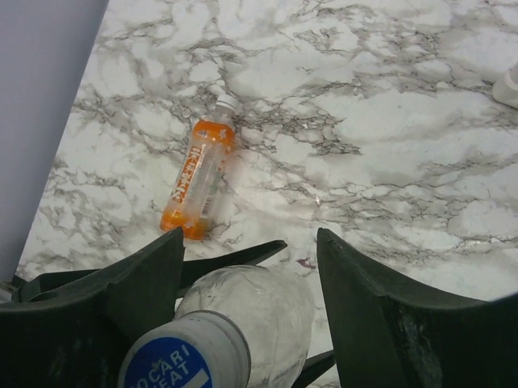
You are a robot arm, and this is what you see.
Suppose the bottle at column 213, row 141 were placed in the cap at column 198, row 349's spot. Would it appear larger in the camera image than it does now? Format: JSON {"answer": "yes"}
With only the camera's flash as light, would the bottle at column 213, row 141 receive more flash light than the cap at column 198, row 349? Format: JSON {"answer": "no"}
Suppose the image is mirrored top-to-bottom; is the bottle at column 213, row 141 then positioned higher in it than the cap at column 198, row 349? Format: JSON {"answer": "no"}
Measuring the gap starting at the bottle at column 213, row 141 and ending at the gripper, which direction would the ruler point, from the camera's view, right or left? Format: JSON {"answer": "right"}
